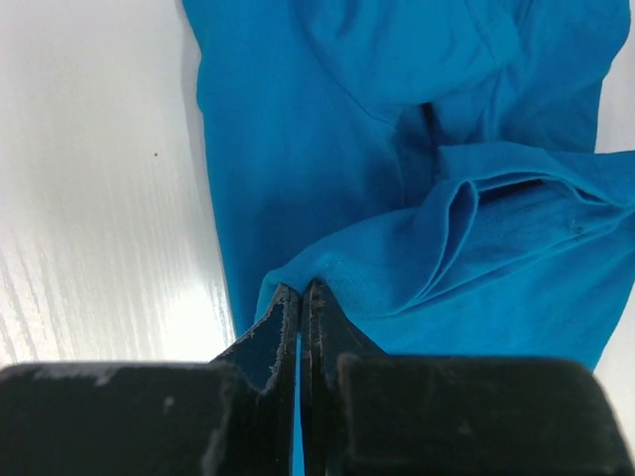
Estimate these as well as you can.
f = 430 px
Q1. is the point at column 496, row 154 closer than 5 in to the camera
A) Yes
B) No
A1. B) No

Q2. Looking at this photo, is the point at column 331, row 342 or the point at column 564, row 324 farther from where the picture was taken?
A) the point at column 564, row 324
B) the point at column 331, row 342
A2. A) the point at column 564, row 324

Q3. In this picture, how far from the camera is the point at column 193, row 324?
A) 2 in
B) 16 in
C) 4 in
D) 8 in
A3. D) 8 in

Q4. How far off is the point at column 117, row 280 from whoever took this picture?
A) 28 in
B) 8 in
C) 15 in
D) 4 in
A4. B) 8 in

Q5. In this picture, how far from the camera is the point at column 230, row 60?
A) 7 in
B) 12 in
A5. A) 7 in

